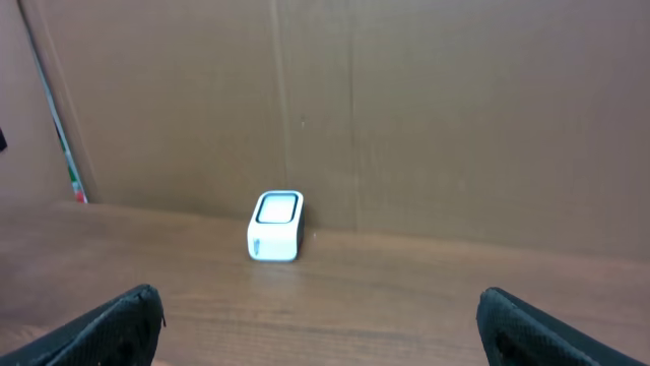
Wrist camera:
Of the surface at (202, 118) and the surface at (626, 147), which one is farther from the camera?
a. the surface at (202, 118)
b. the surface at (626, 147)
a
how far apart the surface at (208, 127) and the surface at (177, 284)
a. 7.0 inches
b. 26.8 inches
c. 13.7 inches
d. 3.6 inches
c
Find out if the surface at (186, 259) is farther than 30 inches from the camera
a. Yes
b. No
b
